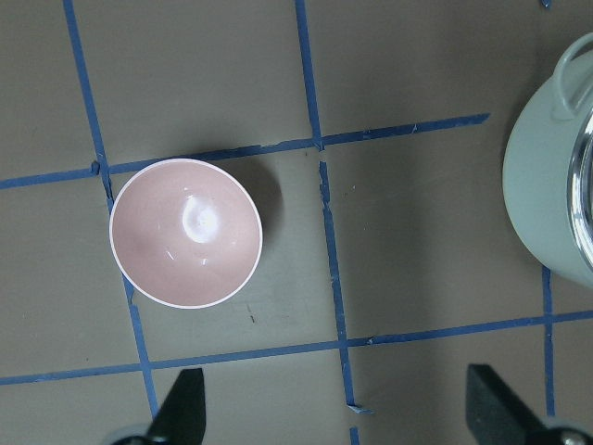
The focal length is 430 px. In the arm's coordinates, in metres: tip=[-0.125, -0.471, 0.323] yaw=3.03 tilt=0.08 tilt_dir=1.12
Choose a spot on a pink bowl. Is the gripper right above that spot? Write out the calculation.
Pink bowl: at (186, 224)
Going straight down, the gripper lands at: (317, 223)
Gap right in the image ≈ -0.145 m
Gap up in the image ≈ 0.002 m
Image right, in the arm's axes = (cos(yaw), sin(yaw)) = (cos(3.03), sin(3.03)) = (-0.994, 0.111)
Image up, in the arm's axes = (-sin(yaw), cos(yaw)) = (-0.111, -0.994)
Move = gap right × image right + gap up × image up = -0.145 × (-0.994, 0.111) + 0.002 × (-0.111, -0.994) = (0.144, -0.018) m
Goal = tip + move = (-0.125, -0.471) + (0.144, -0.018) = (0.019, -0.489) m
Distance to move = √(0.144² + (-0.018)²) = 0.145 m
Lined up (within 0.02 m)? 0.145 ≥ 0.02, so no
